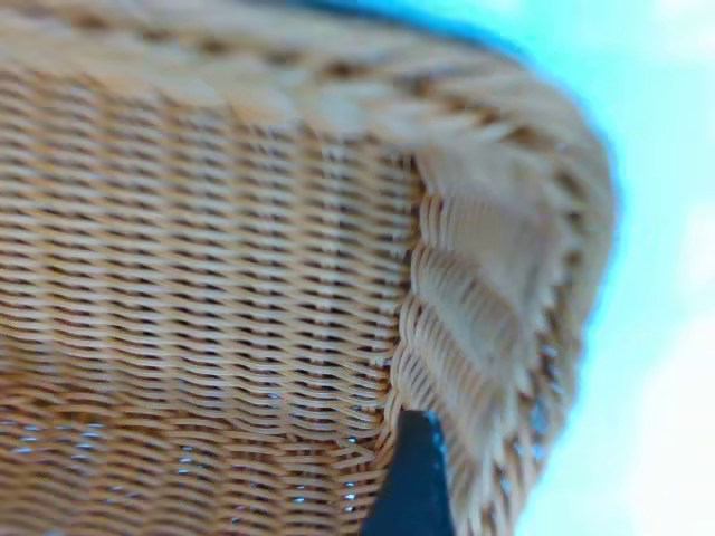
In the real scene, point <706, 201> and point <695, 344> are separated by 2.8 in, point to point.
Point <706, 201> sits 11.4 in from the camera.
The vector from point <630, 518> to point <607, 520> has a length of 0.5 in.
